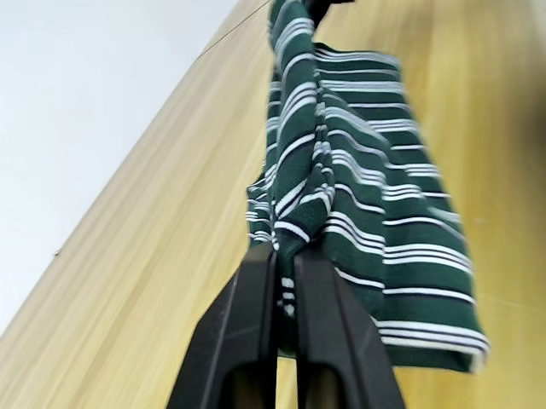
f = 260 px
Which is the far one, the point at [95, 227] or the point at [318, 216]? the point at [95, 227]
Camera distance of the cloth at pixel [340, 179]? 0.121 m
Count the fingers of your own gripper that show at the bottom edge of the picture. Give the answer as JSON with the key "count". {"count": 2}
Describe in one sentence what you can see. A dark green cloth item with white stripes is pinched in my black gripper and stretches up over a light wood-grain surface, with a plain pale area at the upper left.
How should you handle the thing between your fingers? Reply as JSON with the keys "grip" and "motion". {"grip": "pinch the fabric firmly enough that it does not slip out", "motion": "move slowly and smoothly, without yanking, so it does not stretch or bunch up"}
